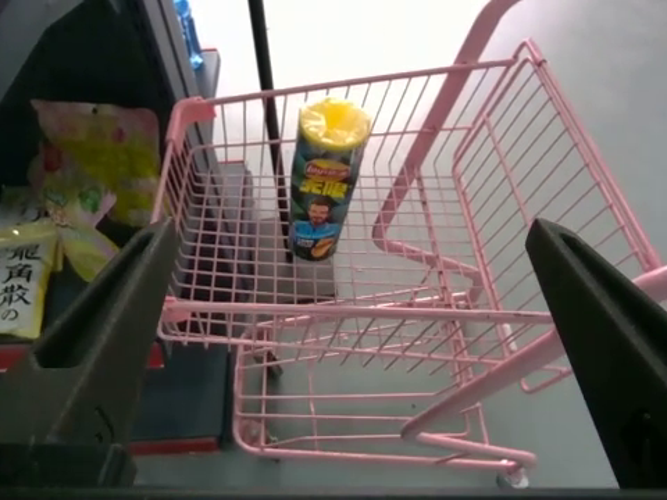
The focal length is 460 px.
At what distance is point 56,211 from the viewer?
0.501m

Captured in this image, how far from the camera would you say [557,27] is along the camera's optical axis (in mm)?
1994

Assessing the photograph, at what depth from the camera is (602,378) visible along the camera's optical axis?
0.093 metres

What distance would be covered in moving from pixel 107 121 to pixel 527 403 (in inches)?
38.97

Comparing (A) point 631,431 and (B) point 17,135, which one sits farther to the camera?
(B) point 17,135

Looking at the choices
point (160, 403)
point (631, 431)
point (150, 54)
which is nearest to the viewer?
point (631, 431)

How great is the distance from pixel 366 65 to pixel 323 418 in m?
1.378

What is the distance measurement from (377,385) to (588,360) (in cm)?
94.9

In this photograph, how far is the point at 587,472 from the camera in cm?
94.3

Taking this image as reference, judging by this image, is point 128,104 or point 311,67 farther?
point 311,67

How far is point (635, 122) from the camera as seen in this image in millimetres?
1622

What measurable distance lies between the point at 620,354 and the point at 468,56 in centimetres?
52.6

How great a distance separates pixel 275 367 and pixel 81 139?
24.44 inches

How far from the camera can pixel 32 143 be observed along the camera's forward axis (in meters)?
0.601

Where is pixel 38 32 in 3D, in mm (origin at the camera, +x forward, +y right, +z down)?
(321, -218, -160)

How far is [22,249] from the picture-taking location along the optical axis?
1.962 feet

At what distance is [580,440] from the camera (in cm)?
97.9

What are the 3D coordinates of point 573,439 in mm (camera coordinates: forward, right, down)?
(981, 510, 405)

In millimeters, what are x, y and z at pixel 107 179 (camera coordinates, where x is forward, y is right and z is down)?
(594, -304, -94)

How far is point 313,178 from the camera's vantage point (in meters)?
0.440

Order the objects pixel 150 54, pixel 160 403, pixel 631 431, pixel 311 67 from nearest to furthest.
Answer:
pixel 631 431 → pixel 150 54 → pixel 160 403 → pixel 311 67

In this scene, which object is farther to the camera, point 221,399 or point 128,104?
point 221,399
